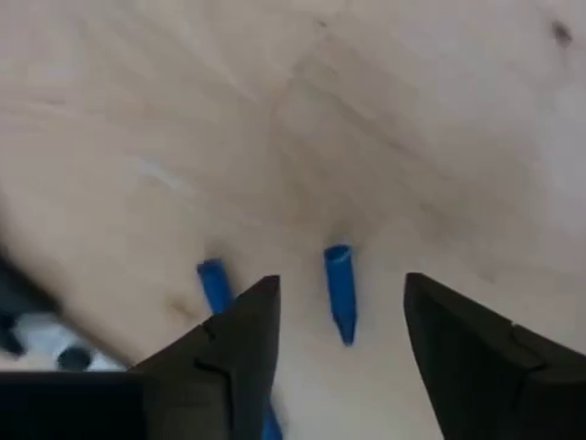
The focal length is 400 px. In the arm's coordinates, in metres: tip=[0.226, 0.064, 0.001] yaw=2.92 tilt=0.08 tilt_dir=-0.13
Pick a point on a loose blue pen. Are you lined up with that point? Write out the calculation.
Loose blue pen: at (340, 291)
Where the gripper would land: (341, 274)
Error right in the picture ≈ 0.000 m
Error up in the picture ≈ -0.006 m
Picture right, in the arm's axes = (cos(yaw), sin(yaw)) = (cos(2.92), sin(2.92)) = (-0.976, 0.220)
Picture up, in the arm's axes = (-sin(yaw), cos(yaw)) = (-0.220, -0.976)
Move = error right × picture right + error up × picture up = 0.000 × (-0.976, 0.220) + (-0.006) × (-0.220, -0.976) = (0.001, 0.006) m
Goal = tip + move = (0.226, 0.064) + (0.001, 0.006) = (0.227, 0.070) m
Distance to move = √(0.001² + 0.006²) = 0.006 m
Lined up (within 0.02 m)? 0.006 < 0.02, so yes
